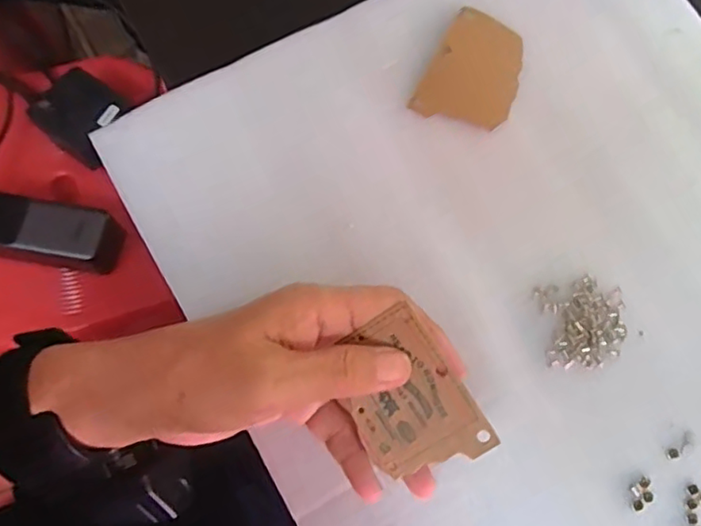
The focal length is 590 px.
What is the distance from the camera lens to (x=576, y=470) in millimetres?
291

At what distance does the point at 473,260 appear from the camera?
0.331 metres

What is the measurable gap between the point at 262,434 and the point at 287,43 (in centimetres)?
22.5

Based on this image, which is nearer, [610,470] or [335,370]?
[335,370]

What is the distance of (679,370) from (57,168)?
63.1 cm

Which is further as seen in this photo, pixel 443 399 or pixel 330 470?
pixel 330 470

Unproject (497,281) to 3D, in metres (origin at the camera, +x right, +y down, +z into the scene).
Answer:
(0.083, 0.010, 0.326)

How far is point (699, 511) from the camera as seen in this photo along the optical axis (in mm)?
281

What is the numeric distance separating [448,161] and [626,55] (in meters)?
0.141

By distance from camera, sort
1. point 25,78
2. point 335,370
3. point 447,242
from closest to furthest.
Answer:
point 335,370 < point 447,242 < point 25,78

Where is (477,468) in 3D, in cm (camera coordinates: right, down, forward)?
(6.5, 10.5, 29.6)

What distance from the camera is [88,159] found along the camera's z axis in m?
0.678

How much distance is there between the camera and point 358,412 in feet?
0.914

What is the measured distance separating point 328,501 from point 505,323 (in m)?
0.131

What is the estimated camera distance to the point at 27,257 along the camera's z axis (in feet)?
2.026

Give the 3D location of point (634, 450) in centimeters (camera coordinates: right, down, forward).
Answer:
(14.7, 9.7, 29.2)

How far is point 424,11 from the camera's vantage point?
368 millimetres

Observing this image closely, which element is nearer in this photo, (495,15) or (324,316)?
(324,316)

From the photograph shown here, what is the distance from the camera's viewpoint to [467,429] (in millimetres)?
267

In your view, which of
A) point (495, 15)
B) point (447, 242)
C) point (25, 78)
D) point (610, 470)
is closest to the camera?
point (610, 470)

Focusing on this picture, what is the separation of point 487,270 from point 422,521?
0.137 meters

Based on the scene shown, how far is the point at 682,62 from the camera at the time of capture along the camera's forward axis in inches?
14.52

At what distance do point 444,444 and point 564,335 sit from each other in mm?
94
